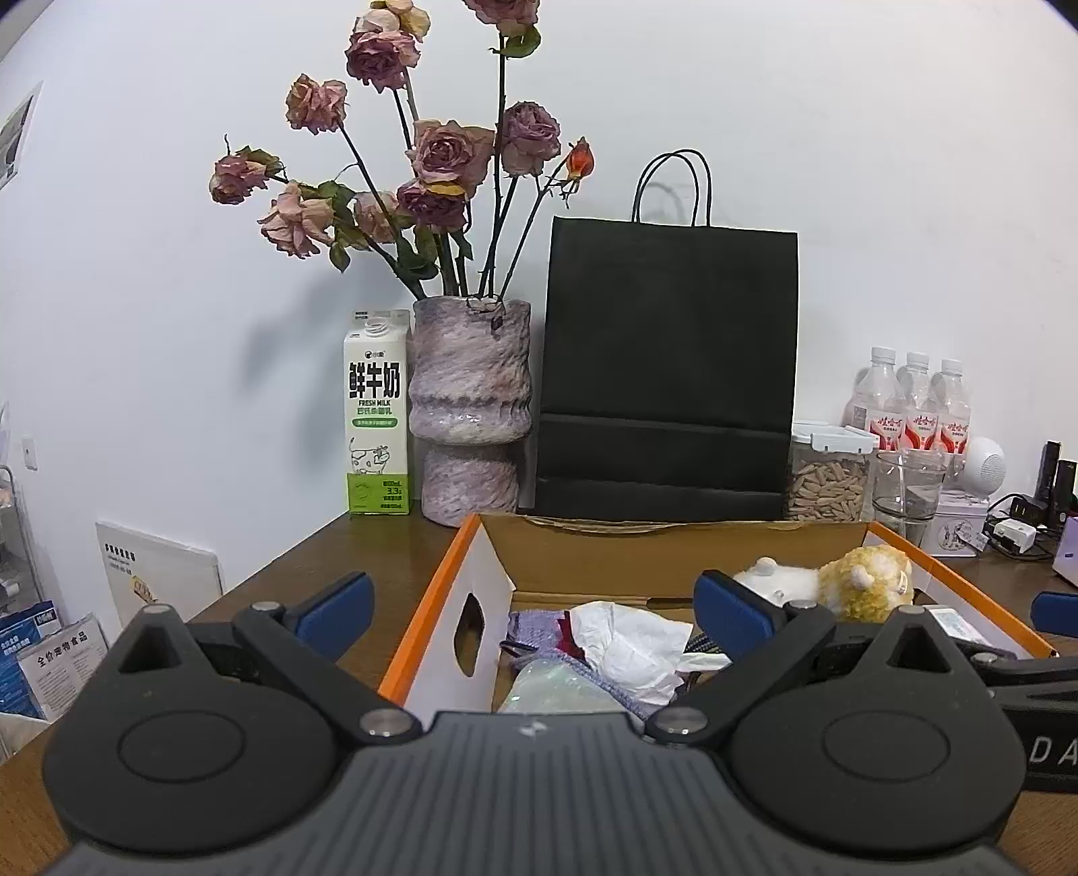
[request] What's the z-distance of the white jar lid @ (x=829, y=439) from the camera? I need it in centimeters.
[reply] 45.9 cm
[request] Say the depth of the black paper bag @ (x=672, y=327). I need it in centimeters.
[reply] 47.4 cm
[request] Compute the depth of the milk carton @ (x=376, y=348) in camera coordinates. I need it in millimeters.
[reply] 535 mm
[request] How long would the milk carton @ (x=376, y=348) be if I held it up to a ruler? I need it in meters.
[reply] 0.235 m
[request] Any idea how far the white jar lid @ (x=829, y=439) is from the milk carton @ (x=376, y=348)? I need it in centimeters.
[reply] 49.8 cm
